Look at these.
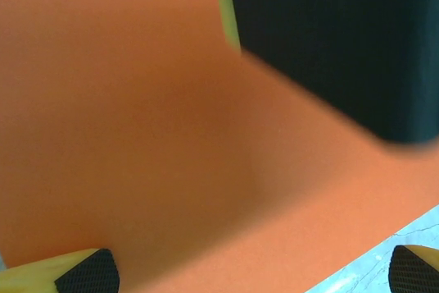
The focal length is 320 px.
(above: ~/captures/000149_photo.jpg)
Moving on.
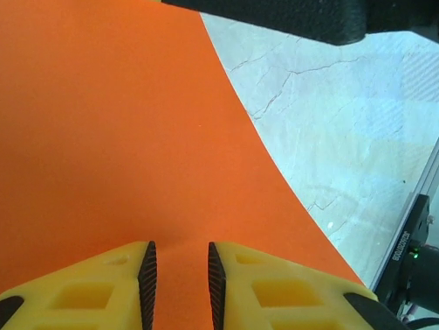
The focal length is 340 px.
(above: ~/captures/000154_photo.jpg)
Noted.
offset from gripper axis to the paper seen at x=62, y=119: 3cm left / 4cm up.
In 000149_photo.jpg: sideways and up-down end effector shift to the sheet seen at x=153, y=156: 3cm left / 3cm up.
